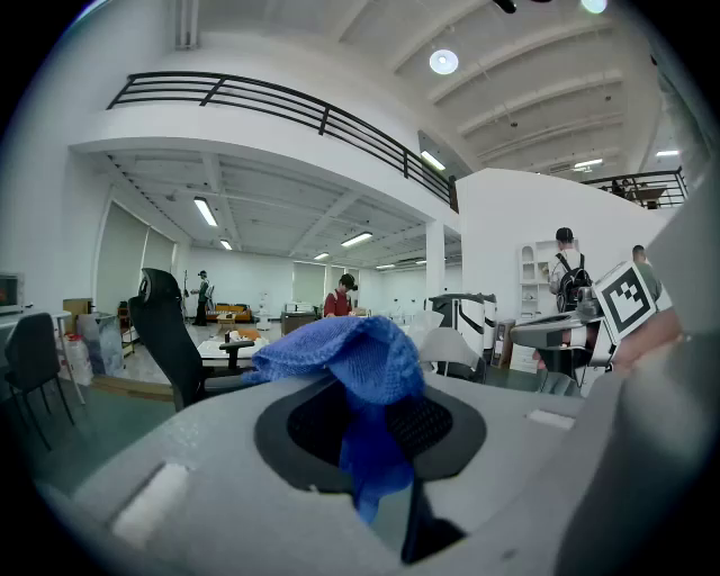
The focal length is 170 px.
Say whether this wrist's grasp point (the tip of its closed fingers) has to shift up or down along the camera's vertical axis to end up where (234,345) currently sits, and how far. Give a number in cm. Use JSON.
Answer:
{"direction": "down", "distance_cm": 35.9}

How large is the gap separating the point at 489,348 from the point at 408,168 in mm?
3261

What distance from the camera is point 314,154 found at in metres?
1.510

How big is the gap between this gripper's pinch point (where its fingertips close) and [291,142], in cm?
210.0

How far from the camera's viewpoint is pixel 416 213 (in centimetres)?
254.3

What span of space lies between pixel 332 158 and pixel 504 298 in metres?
3.373

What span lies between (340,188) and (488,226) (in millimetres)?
2841

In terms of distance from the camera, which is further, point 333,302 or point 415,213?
point 415,213

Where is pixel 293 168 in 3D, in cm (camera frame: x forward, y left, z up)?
(154.1, 73.0, 125.3)

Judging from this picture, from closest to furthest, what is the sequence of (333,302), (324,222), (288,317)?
(333,302) < (324,222) < (288,317)

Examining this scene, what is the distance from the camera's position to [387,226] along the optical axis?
3758 millimetres

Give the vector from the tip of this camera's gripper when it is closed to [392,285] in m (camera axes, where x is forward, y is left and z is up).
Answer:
(6.201, -1.135, 0.058)

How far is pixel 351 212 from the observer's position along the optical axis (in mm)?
3099

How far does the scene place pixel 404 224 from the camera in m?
3.548

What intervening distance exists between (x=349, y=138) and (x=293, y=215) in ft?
6.231

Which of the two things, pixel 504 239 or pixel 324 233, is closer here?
pixel 504 239

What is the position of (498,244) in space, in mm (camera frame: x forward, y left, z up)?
(2607, -2533, 751)

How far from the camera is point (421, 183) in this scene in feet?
8.965

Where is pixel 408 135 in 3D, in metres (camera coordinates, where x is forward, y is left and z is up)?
(2.700, -0.948, 3.005)

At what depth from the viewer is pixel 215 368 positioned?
3.504 feet

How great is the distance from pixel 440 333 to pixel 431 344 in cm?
11.9

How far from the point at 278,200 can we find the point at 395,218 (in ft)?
7.370

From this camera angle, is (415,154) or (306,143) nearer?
(306,143)

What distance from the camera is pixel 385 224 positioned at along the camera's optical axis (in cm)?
361.7

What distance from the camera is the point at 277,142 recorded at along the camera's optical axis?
1289 mm

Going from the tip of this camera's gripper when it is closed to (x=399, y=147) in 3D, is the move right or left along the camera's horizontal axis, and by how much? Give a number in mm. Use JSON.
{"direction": "right", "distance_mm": 657}

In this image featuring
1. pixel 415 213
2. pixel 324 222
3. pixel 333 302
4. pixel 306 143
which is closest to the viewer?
pixel 306 143
